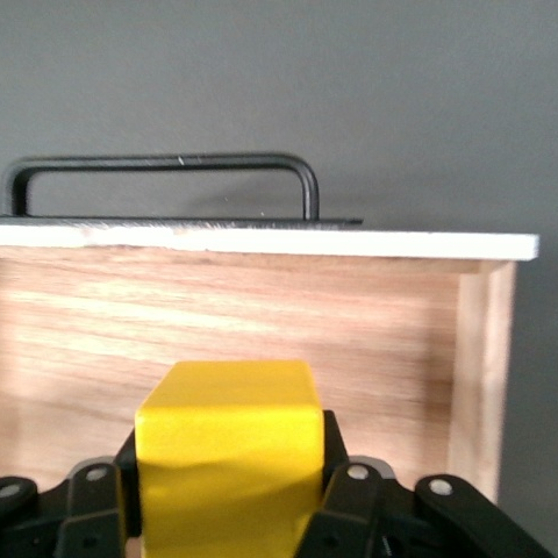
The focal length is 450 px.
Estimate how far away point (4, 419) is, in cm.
30.4
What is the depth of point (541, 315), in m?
0.336
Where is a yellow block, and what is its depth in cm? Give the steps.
Pixel: (228, 433)
Edge pixels: (137, 459), (322, 459)
Apparent span = 322 - 137 = 185 px
Real span ≈ 4.9 cm
Distance = focal length × real span / apparent span = 450 × 4.9 / 185 = 11.9 cm
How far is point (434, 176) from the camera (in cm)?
33.1
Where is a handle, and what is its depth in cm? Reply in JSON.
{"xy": [24, 169], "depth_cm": 22.8}
